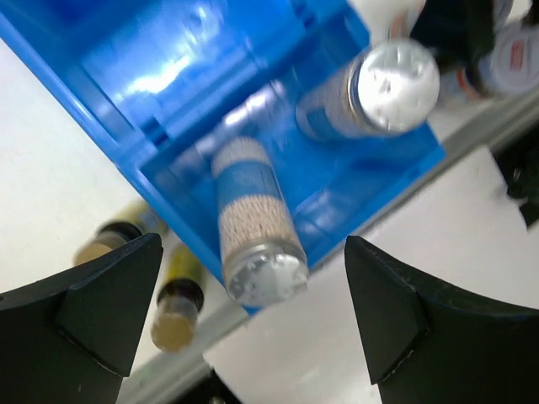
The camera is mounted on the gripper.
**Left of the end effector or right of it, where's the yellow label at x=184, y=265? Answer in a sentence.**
From the hand's current position, the yellow label at x=184, y=265 is to the left.

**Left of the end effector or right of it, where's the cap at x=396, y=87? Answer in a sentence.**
From the hand's current position, the cap at x=396, y=87 is to the right.

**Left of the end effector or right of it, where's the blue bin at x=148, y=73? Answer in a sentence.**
From the hand's current position, the blue bin at x=148, y=73 is to the left.

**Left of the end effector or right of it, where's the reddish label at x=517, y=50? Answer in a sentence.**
From the hand's current position, the reddish label at x=517, y=50 is to the right.

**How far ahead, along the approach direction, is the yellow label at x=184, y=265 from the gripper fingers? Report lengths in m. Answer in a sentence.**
Along where the gripper points, the separation between its tips and the yellow label at x=184, y=265 is 0.059m.

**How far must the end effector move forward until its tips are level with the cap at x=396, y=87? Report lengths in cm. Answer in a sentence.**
Along the tool axis, the cap at x=396, y=87 sits beyond the tool tip by 10.7cm.

